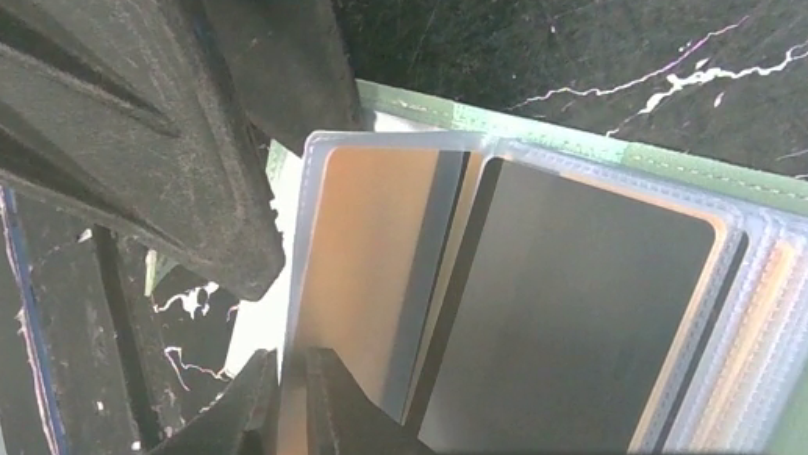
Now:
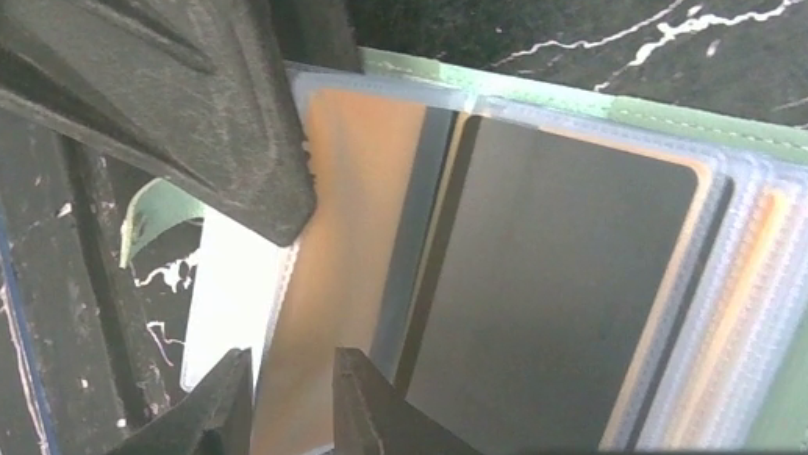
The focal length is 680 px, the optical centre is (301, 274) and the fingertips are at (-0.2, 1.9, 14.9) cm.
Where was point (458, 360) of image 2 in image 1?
[477, 390]
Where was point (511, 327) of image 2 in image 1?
[531, 362]
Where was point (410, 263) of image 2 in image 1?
[421, 300]
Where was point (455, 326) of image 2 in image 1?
[474, 358]
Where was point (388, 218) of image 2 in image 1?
[403, 253]
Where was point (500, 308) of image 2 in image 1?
[520, 344]
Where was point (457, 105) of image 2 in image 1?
[472, 147]
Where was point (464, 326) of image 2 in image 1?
[483, 358]
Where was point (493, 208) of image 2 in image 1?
[510, 245]
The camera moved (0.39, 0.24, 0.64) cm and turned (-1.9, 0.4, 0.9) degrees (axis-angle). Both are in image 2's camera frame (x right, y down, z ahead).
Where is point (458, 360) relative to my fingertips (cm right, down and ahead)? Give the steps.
In image 1: (477, 390)
Lens distortion: small, but the point shifts too little to triangulate reliably
Depth: about 15.6 cm
Right of the camera = (x - centre x) * depth / focal length = (458 - 301) * 15.6 / 680 = 3.6 cm
Down from the camera = (y - centre y) * depth / focal length = (360 - 274) * 15.6 / 680 = 2.0 cm
Offset = (right, down, depth) - fingertips = (3.6, 2.0, 15.6) - (-0.2, 1.9, 14.9) = (3.8, 0.1, 0.7) cm
Is that point where the fingertips would close? maybe
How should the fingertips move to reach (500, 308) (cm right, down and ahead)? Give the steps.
In image 1: (520, 344)
Lens distortion: too large to triangulate
Depth: about 14.5 cm
Right of the camera = (x - centre x) * depth / focal length = (500 - 301) * 14.5 / 680 = 4.2 cm
Down from the camera = (y - centre y) * depth / focal length = (308 - 274) * 14.5 / 680 = 0.7 cm
Offset = (right, down, depth) - fingertips = (4.2, 0.7, 14.5) - (-0.2, 1.9, 14.9) = (4.4, -1.2, -0.4) cm
Is that point where the fingertips would close? maybe
